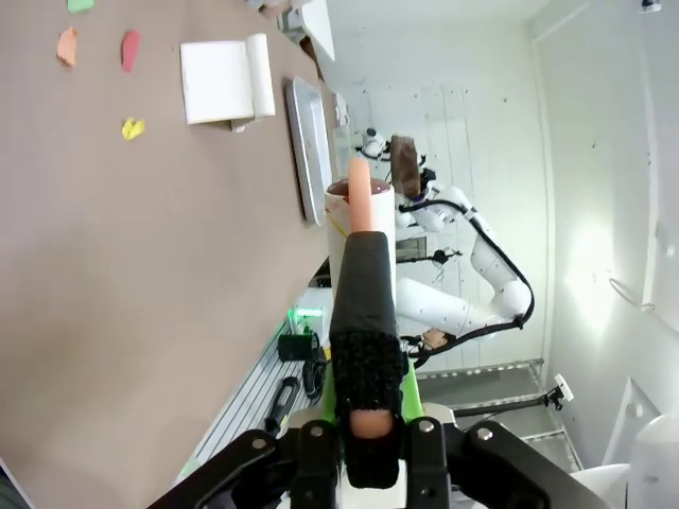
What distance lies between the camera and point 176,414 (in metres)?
0.345

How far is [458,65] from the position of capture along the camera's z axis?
3455 mm

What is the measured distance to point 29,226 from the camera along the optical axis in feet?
0.655

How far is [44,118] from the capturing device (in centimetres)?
20.8

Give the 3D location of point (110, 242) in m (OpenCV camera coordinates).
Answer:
(-0.193, -0.015, 0.286)

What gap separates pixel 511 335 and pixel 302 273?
12.893ft

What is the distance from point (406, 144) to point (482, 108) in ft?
9.827

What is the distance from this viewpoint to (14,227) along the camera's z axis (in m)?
0.187

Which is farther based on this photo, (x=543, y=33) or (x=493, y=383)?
(x=493, y=383)

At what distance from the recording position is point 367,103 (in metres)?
3.768

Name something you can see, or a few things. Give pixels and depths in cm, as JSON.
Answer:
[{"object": "lint roller", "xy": [361, 287], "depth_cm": 12.3}]

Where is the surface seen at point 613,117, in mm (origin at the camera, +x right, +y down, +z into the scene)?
(1924, -1004, 2084)

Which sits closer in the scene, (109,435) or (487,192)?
(109,435)

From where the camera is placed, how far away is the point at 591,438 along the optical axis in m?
2.574

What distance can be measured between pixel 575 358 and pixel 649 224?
5.827 feet

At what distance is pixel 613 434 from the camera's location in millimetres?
2201

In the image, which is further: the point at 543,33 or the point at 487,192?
the point at 487,192

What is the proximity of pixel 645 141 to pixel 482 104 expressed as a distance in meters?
2.001
